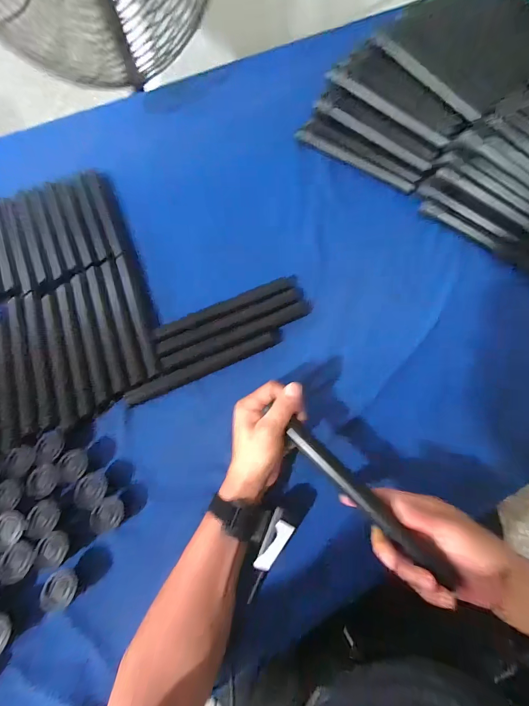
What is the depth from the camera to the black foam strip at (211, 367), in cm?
45.5
